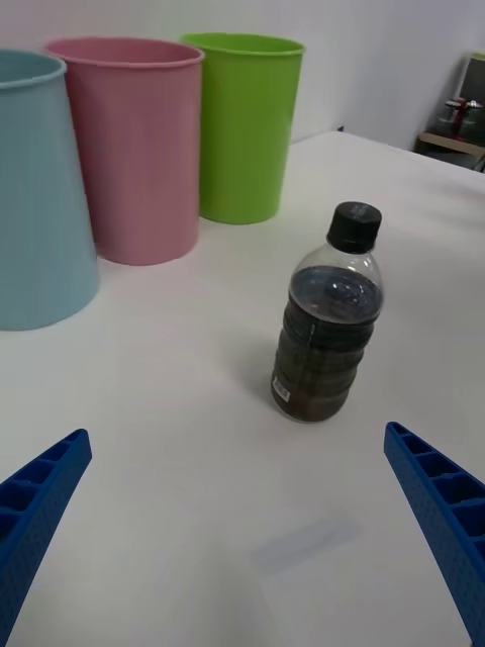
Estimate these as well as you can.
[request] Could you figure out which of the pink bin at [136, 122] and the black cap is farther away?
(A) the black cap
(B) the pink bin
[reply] B
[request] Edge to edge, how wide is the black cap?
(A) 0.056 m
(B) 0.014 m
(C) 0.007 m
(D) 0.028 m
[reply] D
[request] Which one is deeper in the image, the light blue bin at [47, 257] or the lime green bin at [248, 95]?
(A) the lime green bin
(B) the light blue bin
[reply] A
